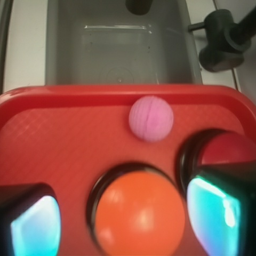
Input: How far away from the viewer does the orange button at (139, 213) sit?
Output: about 129 millimeters
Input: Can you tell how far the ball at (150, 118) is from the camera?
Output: about 143 millimeters
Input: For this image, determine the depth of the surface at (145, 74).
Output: about 259 millimeters
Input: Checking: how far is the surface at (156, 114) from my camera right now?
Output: about 144 millimeters
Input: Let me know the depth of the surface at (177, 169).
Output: about 172 millimeters
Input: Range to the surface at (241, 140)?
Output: about 159 millimeters
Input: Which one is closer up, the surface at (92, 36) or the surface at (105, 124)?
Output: the surface at (105, 124)
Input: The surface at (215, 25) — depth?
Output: about 184 millimeters
